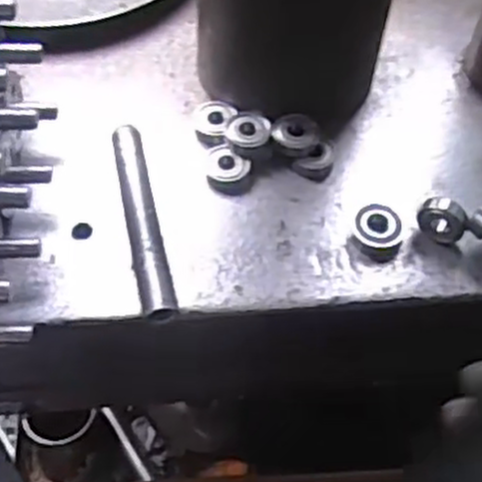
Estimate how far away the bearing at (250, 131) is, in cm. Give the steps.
Endpoints: (224, 131), (271, 131)
True size ≈ 3.1 cm
Size in pixels = 271 - 224 = 47 px
Focal length ≈ 800 px
Distance = focal length · true size / size in pixels = 800 · 3.1 / 47 = 52.8 cm
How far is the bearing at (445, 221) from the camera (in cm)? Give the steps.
Endpoints: (416, 218), (468, 218)
True size ≈ 3.3 cm
Size in pixels = 468 - 416 = 52 px
Distance = focal length · true size / size in pixels = 800 · 3.3 / 52 = 50.8 cm
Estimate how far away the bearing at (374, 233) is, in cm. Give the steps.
Endpoints: (377, 203), (377, 261)
True size ≈ 3.7 cm
Size in pixels = 261 - 203 = 58 px
Distance = focal length · true size / size in pixels = 800 · 3.7 / 58 = 51.0 cm
